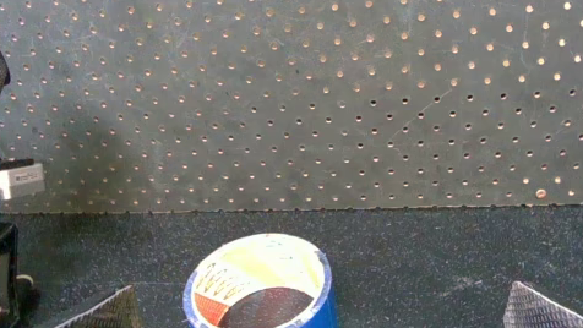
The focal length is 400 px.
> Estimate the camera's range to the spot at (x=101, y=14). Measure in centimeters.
34.3
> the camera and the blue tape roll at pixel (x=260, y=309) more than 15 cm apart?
yes
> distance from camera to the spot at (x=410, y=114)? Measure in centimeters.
32.3
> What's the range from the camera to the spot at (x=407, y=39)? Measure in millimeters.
299
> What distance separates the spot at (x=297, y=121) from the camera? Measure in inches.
13.7
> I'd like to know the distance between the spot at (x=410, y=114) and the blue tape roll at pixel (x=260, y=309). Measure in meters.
0.192
